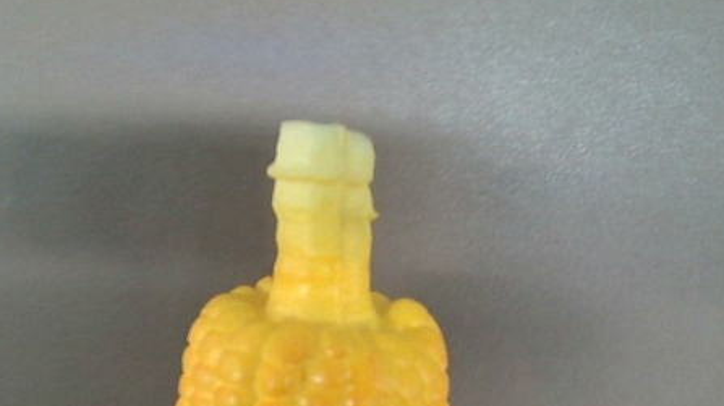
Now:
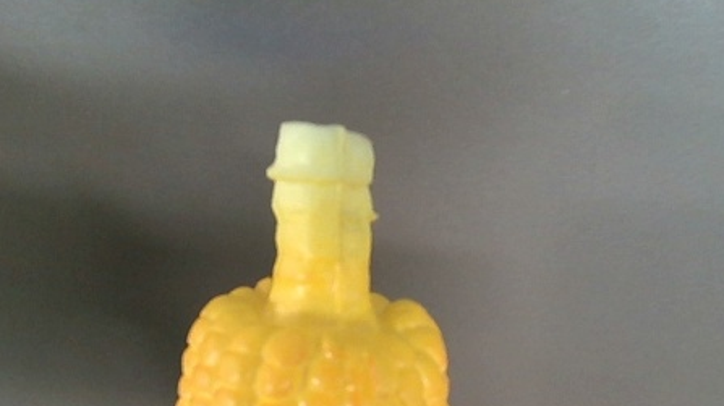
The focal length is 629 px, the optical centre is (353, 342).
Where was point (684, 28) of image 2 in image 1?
out of view
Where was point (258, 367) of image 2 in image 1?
moved
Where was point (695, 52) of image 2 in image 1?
out of view
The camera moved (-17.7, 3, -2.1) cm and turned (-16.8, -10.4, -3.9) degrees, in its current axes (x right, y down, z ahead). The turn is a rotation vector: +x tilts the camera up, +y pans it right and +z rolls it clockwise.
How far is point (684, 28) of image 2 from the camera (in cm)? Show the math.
In image 1: out of view, so can't triangulate
Depth by eye ≈ 18.7 cm
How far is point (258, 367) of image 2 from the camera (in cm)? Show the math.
In image 1: it moved, so can't triangulate
Depth by eye ≈ 11.4 cm
